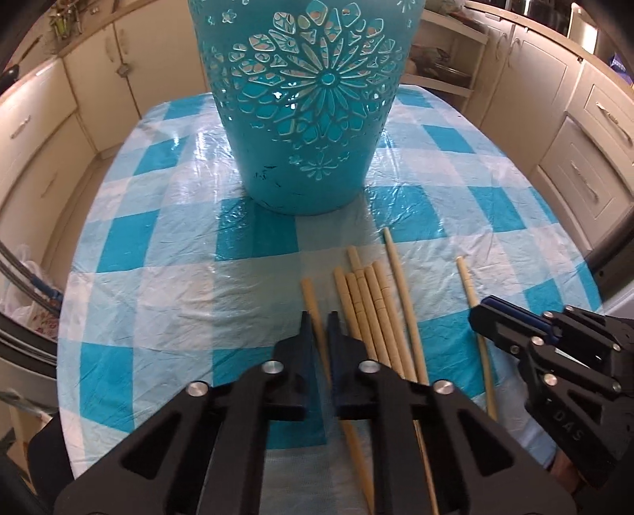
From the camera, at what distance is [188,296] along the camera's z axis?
13.4 centimetres

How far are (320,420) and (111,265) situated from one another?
7.12 inches

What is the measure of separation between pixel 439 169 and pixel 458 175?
0.022m

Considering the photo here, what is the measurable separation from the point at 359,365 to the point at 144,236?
0.175 m

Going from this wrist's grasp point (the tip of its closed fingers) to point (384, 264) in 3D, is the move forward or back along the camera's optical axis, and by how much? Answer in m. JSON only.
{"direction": "forward", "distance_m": 0.020}

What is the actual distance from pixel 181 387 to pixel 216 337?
0.037 m

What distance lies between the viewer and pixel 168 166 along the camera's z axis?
197 millimetres

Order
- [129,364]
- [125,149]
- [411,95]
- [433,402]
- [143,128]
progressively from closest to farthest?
[433,402] < [129,364] < [125,149] < [143,128] < [411,95]

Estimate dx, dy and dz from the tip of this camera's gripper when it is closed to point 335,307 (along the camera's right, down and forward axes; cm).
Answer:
(1.2, -0.7, 0.5)

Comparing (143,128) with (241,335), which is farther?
(143,128)

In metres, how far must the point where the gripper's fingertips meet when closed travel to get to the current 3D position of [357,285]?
0.033

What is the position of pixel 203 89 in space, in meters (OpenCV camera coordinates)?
(-0.486, -0.734, 0.798)

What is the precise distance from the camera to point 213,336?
123 millimetres

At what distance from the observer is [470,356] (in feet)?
0.387

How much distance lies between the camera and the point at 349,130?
4.42 inches

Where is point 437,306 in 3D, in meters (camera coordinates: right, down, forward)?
(0.076, 0.030, 0.136)

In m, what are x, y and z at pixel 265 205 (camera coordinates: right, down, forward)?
(-0.035, -0.037, 0.168)

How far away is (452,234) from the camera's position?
16.6 centimetres

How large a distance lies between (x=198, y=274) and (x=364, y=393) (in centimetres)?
12.1

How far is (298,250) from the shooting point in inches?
6.07

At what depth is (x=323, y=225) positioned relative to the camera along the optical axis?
0.542ft

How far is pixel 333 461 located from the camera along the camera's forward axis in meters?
0.089

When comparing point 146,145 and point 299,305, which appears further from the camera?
point 146,145

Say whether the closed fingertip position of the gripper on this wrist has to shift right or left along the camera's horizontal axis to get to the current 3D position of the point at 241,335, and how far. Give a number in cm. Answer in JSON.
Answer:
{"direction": "left", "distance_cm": 4.0}

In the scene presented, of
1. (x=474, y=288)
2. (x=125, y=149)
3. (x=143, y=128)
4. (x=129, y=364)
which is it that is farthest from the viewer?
(x=143, y=128)

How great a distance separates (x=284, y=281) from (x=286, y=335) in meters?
0.033
